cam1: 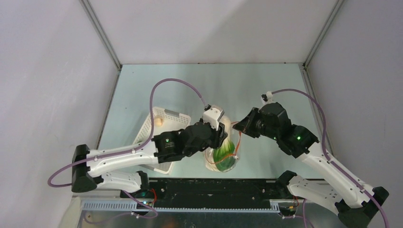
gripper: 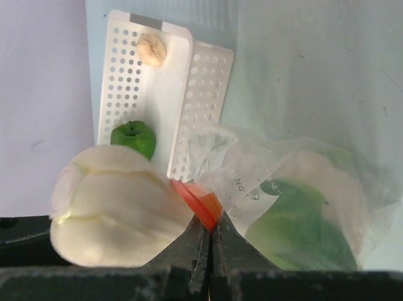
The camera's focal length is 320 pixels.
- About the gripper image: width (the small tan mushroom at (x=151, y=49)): 5 centimetres
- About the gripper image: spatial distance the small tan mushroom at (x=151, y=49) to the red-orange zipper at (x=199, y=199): 42 centimetres
